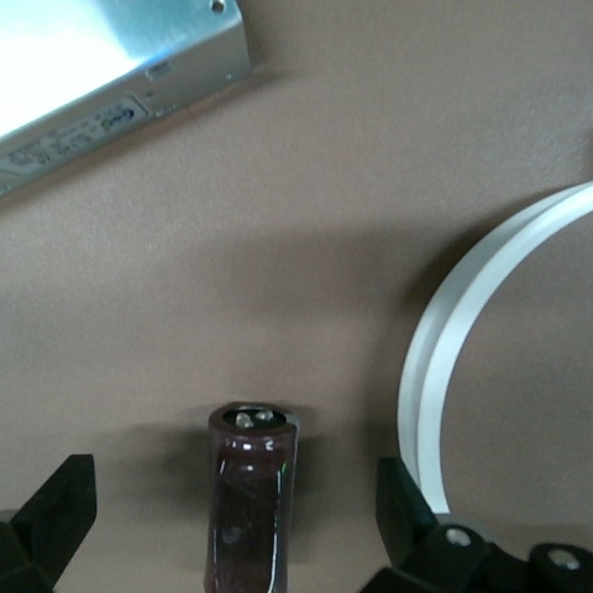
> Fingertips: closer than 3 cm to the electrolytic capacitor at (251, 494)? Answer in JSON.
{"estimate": true}
